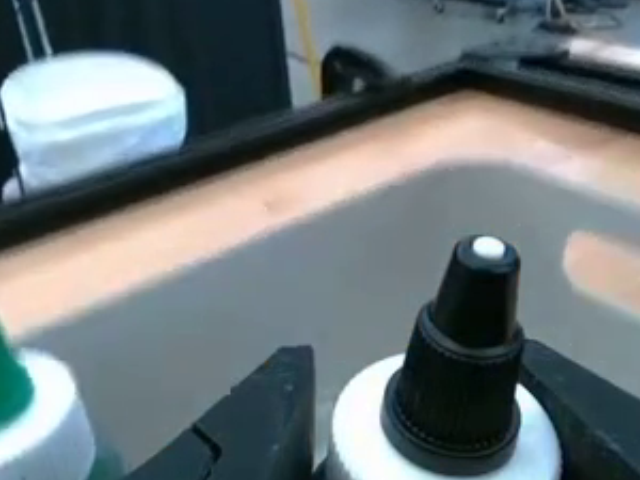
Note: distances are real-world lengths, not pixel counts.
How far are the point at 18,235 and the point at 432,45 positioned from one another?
10.546 ft

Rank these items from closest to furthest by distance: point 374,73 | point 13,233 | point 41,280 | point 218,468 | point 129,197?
point 218,468
point 41,280
point 13,233
point 129,197
point 374,73

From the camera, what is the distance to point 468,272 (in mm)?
71

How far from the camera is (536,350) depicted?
10.0 centimetres

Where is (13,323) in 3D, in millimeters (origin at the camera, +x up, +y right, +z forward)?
(-34, -124, 283)

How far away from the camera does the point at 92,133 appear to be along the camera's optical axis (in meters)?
1.27

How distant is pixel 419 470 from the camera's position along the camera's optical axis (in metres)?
0.08

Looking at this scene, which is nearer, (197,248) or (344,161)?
(197,248)

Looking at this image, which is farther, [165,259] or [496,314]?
[165,259]

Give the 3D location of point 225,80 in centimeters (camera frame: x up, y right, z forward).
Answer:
(52.3, -30.9, 227.4)

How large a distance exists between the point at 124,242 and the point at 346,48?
0.24m

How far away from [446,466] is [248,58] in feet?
7.60

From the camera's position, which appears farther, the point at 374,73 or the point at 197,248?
the point at 374,73

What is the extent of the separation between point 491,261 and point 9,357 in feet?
0.22

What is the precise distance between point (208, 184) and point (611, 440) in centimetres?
34.1

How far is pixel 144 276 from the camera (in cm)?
31.0

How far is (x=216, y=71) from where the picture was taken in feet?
7.37

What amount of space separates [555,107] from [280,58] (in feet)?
6.61

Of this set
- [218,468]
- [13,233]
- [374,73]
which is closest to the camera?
[218,468]

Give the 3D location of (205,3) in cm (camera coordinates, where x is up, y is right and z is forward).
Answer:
(73.2, -35.2, 214.6)

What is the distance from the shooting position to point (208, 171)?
0.40 meters

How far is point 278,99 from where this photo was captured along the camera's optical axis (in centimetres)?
241.5

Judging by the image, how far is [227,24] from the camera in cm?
221.3
